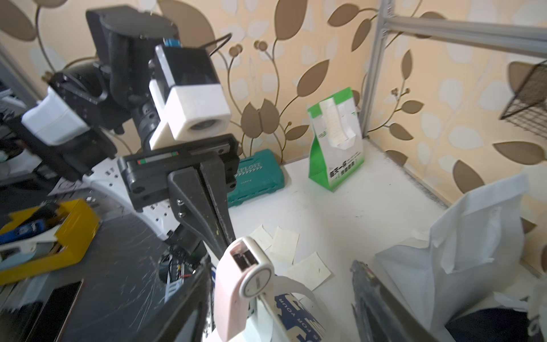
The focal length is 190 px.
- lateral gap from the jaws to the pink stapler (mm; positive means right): -22
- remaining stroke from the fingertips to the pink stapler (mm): 24
